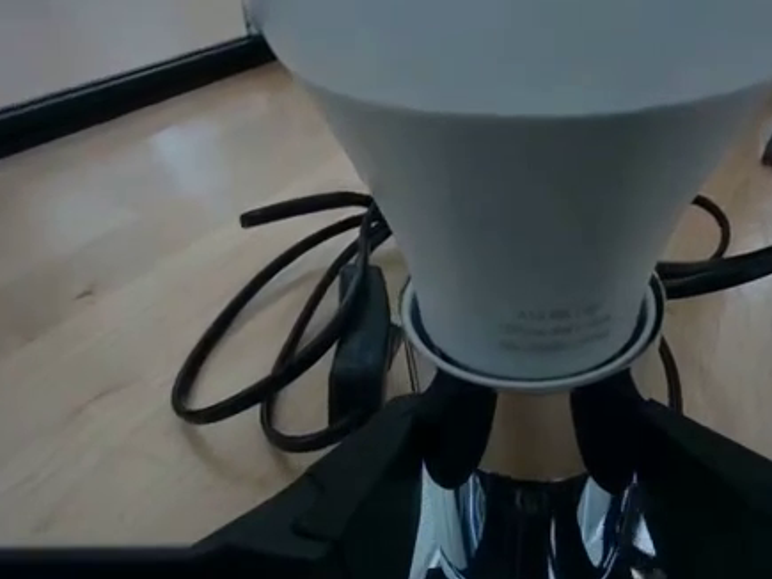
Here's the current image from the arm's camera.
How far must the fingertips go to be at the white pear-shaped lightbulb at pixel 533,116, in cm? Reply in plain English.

The gap between the jaw tips and the white pear-shaped lightbulb at pixel 533,116 is about 7.0 centimetres.

